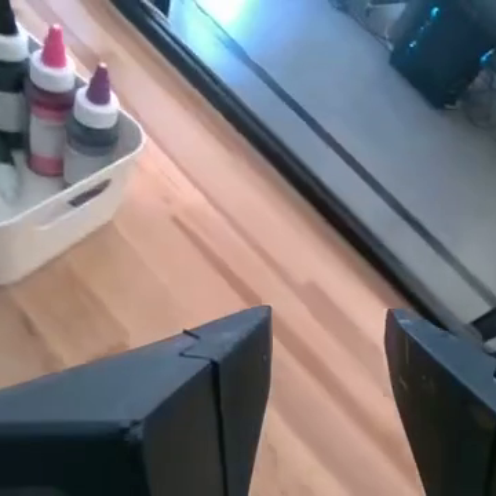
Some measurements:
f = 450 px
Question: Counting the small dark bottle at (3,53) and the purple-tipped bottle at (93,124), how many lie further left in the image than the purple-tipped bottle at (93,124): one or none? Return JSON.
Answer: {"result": "one"}

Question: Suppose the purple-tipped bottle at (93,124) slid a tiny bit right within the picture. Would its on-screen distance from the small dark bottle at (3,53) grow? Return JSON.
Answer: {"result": "yes"}

